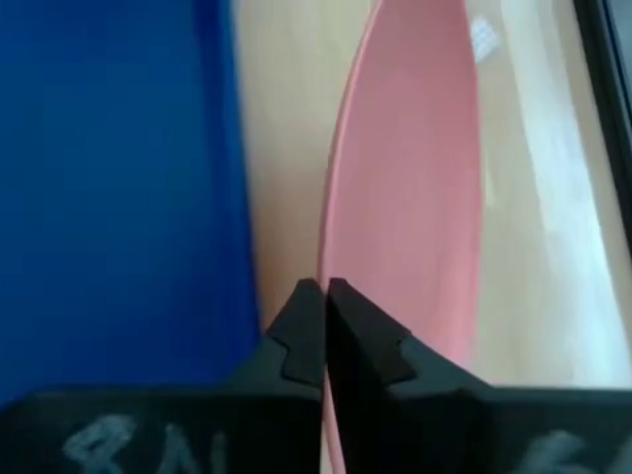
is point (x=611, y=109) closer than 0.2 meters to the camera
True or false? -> False
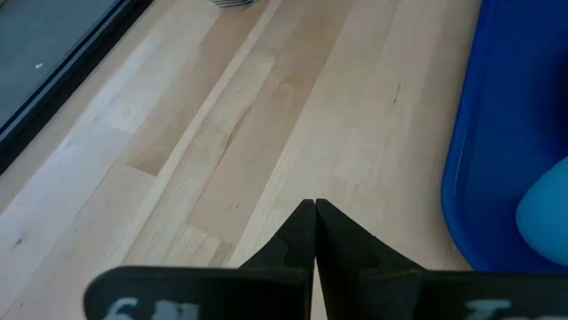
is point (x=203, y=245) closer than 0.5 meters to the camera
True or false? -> True
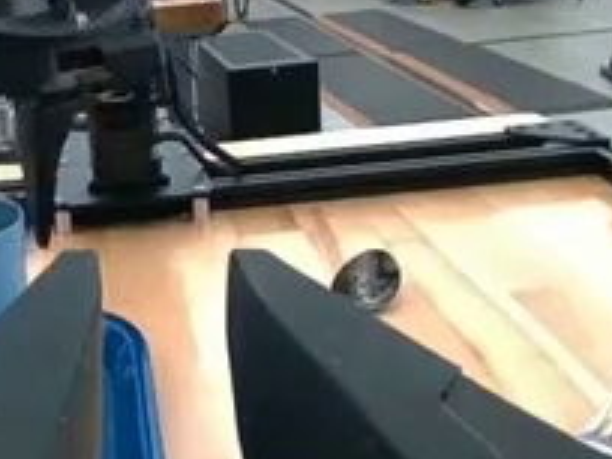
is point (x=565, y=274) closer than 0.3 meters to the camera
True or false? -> False
